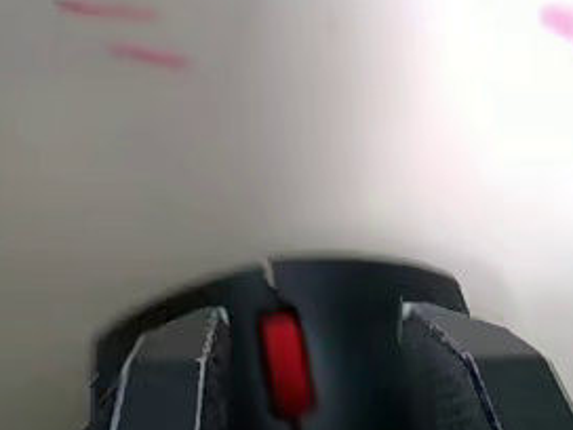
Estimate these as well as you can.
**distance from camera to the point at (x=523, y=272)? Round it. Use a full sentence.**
The point at (x=523, y=272) appears at a camera distance of 5 in.

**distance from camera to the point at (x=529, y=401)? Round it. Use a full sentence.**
The point at (x=529, y=401) appears at a camera distance of 3 in.

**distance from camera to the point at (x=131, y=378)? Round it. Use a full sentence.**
The point at (x=131, y=378) appears at a camera distance of 3 in.

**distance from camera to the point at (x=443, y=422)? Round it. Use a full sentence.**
The point at (x=443, y=422) appears at a camera distance of 3 in.

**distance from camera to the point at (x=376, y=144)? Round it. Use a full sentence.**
The point at (x=376, y=144) appears at a camera distance of 6 in.

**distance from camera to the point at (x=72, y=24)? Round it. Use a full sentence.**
The point at (x=72, y=24) appears at a camera distance of 7 in.

